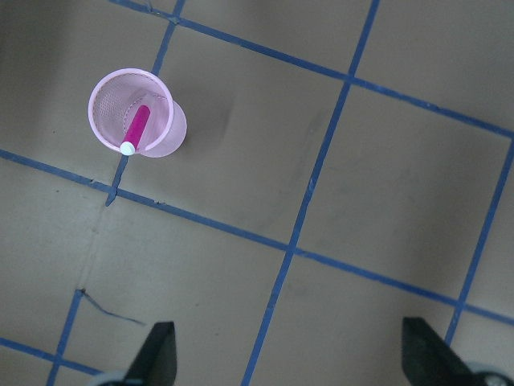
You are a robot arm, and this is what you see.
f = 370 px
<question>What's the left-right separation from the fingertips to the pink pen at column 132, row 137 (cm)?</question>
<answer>14.3 centimetres left.</answer>
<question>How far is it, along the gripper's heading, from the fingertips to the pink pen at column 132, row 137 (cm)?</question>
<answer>23.7 centimetres.</answer>
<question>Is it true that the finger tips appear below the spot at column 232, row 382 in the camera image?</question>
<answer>No.</answer>
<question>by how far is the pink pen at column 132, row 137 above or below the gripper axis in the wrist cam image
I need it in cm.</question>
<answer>9.0 centimetres up.</answer>
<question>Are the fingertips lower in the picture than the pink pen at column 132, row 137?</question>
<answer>Yes.</answer>
